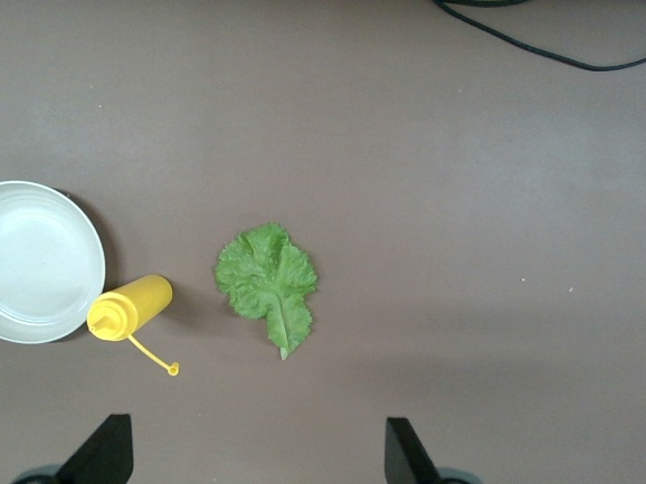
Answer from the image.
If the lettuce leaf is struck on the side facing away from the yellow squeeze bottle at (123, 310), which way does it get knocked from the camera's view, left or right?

left

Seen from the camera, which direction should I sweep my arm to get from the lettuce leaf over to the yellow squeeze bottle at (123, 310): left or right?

left

